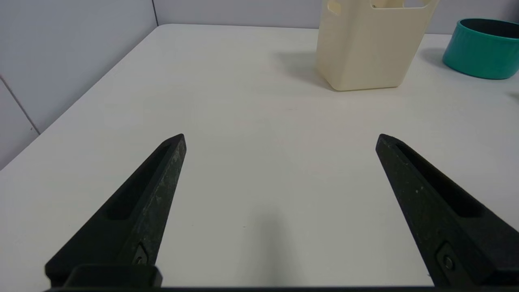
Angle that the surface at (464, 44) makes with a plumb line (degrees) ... 6
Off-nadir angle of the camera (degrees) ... 49
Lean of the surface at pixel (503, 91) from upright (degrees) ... 90
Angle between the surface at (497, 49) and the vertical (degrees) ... 6
